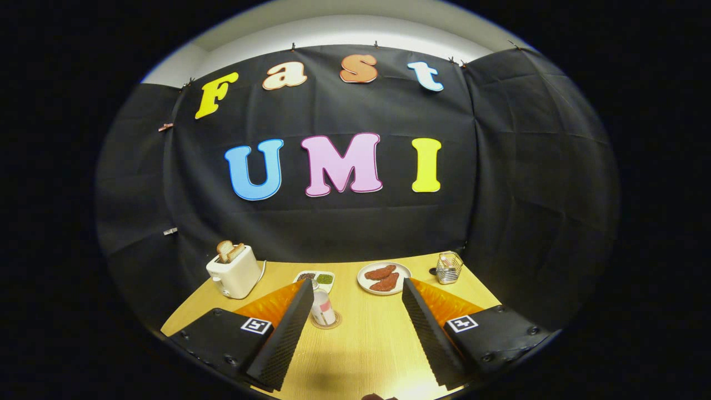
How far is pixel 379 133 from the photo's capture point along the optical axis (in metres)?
0.769

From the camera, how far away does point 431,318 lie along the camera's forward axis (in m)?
0.077

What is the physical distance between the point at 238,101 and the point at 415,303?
44.41 inches

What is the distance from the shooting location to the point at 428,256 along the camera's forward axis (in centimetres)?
76.0

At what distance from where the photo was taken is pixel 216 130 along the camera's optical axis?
2.147ft

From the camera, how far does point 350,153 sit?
77.2 cm

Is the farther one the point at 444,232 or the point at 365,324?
the point at 444,232

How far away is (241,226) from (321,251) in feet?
1.463

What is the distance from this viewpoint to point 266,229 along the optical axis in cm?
80.8

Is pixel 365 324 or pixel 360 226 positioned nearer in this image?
pixel 365 324

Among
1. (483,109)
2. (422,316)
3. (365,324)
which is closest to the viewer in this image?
(422,316)

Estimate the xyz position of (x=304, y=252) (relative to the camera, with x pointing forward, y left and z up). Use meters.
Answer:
(0.854, 0.278, -0.258)

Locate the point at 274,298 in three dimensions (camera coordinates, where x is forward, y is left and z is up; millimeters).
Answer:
(100, 58, -71)

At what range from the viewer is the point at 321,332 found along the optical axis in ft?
1.233

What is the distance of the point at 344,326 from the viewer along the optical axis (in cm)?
40.0

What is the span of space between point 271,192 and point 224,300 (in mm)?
593

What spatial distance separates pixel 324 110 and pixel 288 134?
0.677 feet

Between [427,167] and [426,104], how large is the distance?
1.292 ft

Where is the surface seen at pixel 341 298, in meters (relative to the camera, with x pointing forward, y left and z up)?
(0.526, 0.059, -0.340)

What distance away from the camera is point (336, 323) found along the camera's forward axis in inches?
15.93

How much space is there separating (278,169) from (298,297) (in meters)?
0.773

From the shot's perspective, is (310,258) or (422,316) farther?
(310,258)

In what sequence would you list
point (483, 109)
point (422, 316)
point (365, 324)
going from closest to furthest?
point (422, 316) → point (365, 324) → point (483, 109)
